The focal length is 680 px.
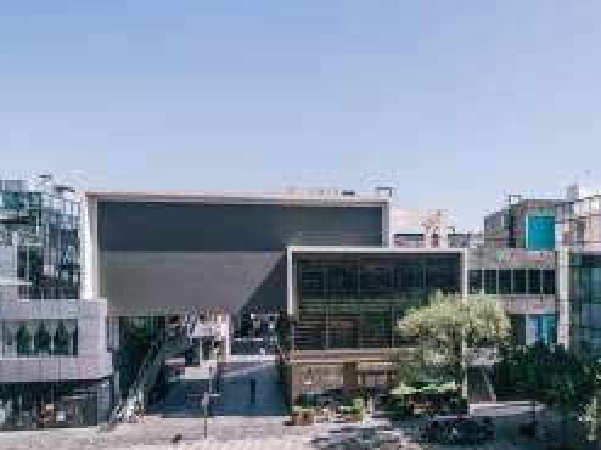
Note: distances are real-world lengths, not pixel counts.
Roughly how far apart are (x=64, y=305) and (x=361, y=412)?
1893 centimetres

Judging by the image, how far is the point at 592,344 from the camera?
35534mm

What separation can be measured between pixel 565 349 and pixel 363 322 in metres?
14.2

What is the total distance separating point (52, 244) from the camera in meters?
49.5

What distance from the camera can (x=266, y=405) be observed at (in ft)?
164

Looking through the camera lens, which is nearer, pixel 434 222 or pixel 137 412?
pixel 137 412

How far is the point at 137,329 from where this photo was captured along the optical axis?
57.1 metres

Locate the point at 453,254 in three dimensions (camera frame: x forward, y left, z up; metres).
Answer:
(46.70, -10.77, -2.06)

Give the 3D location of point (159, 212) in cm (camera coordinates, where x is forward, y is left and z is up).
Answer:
(5015, 904, 56)

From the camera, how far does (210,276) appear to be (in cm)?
4974

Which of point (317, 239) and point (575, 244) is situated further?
point (317, 239)

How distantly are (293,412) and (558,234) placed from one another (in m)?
24.8

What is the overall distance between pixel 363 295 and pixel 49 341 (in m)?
19.2

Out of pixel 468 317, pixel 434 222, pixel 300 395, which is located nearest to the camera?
pixel 468 317

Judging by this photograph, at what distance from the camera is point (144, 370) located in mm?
54580

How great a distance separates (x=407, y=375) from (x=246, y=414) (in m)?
13.3

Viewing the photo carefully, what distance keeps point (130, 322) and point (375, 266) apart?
769 inches

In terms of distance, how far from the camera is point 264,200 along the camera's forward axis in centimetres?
5000

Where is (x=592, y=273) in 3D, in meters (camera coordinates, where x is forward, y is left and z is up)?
(35.79, -16.38, -2.67)

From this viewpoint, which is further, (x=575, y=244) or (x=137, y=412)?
(x=137, y=412)

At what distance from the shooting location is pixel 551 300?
49207mm

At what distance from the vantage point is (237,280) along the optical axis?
49622 millimetres

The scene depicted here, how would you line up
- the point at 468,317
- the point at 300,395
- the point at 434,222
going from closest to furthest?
1. the point at 468,317
2. the point at 300,395
3. the point at 434,222
